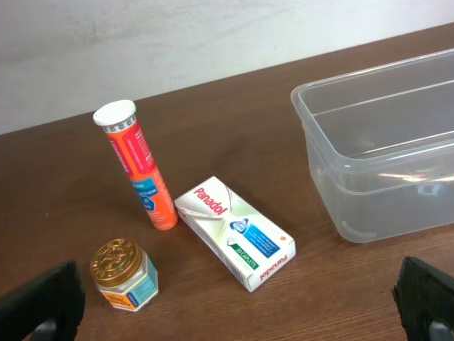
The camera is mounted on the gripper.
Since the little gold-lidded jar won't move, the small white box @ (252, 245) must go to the left in the image to meet it.
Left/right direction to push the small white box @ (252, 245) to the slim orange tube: left.
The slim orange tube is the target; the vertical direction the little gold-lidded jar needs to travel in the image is up.
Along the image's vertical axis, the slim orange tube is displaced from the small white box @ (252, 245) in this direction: up.
